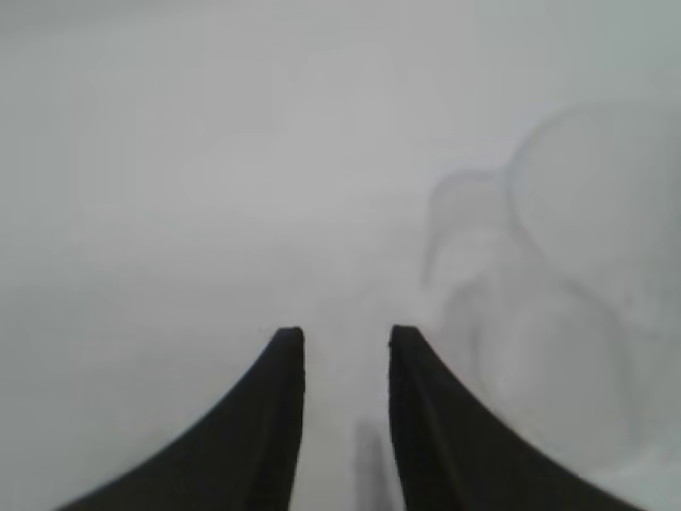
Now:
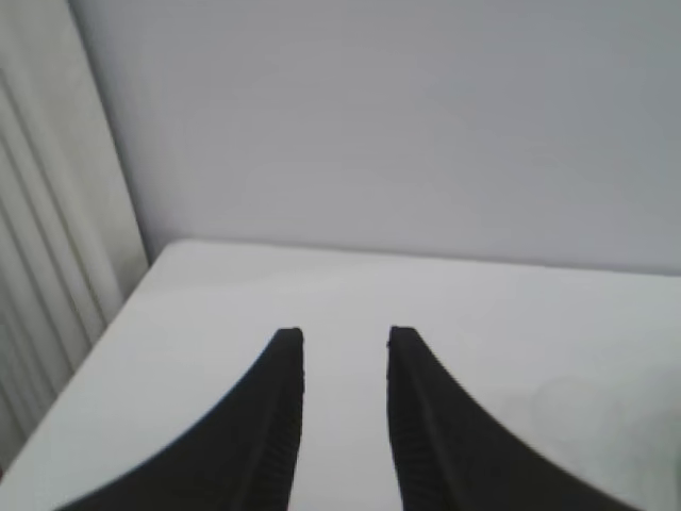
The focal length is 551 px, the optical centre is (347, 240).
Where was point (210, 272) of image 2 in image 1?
out of view
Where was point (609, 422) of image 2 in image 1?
[635, 195]
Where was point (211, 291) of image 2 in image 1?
out of view
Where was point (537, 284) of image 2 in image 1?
out of view
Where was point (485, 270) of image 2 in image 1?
out of view
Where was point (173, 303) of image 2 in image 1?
out of view
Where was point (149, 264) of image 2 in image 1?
out of view
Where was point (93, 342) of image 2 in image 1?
out of view
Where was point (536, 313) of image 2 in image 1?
[477, 31]
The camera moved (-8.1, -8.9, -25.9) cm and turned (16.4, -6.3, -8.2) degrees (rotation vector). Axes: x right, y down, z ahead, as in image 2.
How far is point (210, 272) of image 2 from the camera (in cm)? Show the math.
In image 1: out of view, so can't triangulate
Depth ≈ 67.7 cm
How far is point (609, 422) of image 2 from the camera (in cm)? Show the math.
In image 1: (635, 195)
Lens distortion: small
With the camera's turn undone = (635, 195) rotated by (-16.4, 6.3, 8.2) degrees = (720, 408)
Parallax in x = 720 − 609 = 111 px
Pixels from centre = 720 − 347 = 373 px
Depth = (focal length × move right − pixels from centre × move ahead) / parallax = (551 × (-8.1) − 373 × (-25.9)) / 111 = (-4463.1 − (-9660.7)) / 111 = 5197.6 / 111 = 46.8 cm
